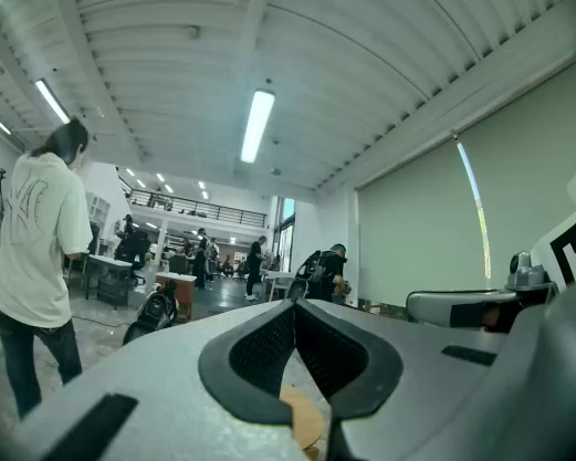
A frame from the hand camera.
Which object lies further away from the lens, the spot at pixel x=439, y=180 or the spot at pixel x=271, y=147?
spot at pixel x=271, y=147
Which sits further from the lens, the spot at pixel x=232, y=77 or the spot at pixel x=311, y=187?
spot at pixel x=311, y=187
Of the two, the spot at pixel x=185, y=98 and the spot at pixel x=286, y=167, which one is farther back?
spot at pixel x=286, y=167
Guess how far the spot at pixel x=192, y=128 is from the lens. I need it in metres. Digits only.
1.97
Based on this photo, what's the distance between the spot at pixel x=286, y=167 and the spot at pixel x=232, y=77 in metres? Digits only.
1.78
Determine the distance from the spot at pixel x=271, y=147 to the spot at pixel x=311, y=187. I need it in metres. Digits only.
1.50
